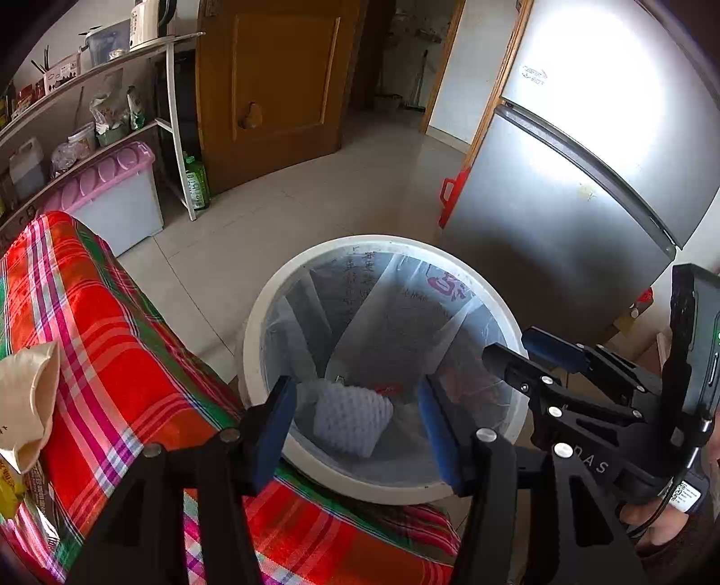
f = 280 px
> Not the pixel distance, the real one: how far is the spot at (285, 311) from the spot at (277, 257)?
My estimate is 69.5 centimetres.
> Figure out whether the spot at (285, 311) or the spot at (279, 123) is nearer the camera.
The spot at (285, 311), it seems.
> What depth would a depth sensor at the camera report for the spot at (521, 366)?
About 13.5 centimetres from the camera.
> Could you estimate how far the spot at (495, 382) is from the camera?
23.8 centimetres from the camera.
> Work out how far the spot at (475, 414) is from the camera's viewpoint.
Roughly 24.5 centimetres.
> Depth estimate for the spot at (277, 257), please.
The spot at (277, 257) sits about 88.3 centimetres away.
